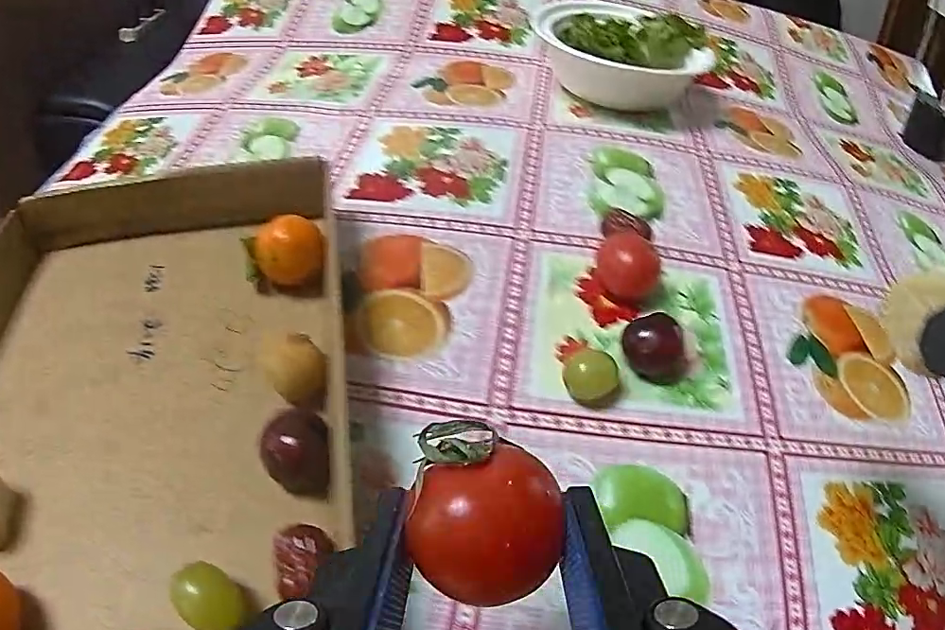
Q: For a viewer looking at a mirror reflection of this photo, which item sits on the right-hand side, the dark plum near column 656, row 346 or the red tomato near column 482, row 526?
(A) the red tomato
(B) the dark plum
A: (A) the red tomato
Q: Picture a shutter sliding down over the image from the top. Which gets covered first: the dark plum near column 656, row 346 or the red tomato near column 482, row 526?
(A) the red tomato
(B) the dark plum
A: (B) the dark plum
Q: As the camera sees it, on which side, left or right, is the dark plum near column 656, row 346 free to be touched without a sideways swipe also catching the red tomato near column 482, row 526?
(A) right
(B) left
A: (A) right
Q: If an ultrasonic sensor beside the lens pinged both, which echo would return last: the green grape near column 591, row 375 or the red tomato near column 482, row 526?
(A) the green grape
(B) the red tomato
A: (A) the green grape
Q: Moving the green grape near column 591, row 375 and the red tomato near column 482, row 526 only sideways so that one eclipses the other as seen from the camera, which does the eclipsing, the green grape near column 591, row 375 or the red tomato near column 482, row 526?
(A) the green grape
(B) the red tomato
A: (B) the red tomato
